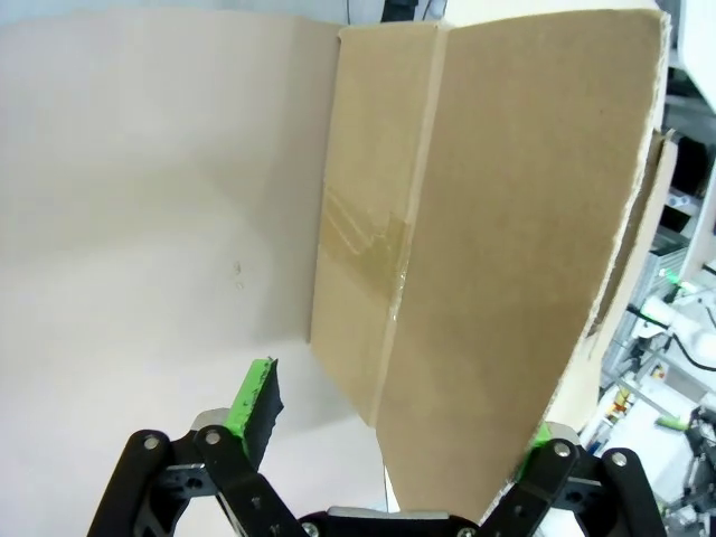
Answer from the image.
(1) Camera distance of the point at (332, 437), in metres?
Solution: 0.427 m
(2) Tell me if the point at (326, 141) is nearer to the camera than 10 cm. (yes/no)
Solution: No
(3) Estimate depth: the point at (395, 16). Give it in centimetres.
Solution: 25.0 cm
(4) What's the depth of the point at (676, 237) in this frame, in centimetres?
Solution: 170.6 cm
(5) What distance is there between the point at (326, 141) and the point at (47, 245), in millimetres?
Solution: 199 mm
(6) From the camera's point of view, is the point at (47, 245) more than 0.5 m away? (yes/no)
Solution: No
